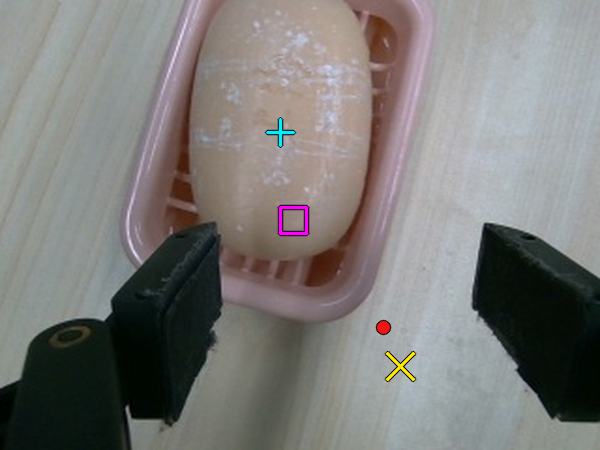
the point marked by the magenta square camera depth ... 12.1cm
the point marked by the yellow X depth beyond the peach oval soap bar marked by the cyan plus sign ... 4.0cm
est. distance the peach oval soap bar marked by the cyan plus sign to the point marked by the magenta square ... 2.6cm
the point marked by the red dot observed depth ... 16.0cm
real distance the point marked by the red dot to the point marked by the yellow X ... 1.7cm
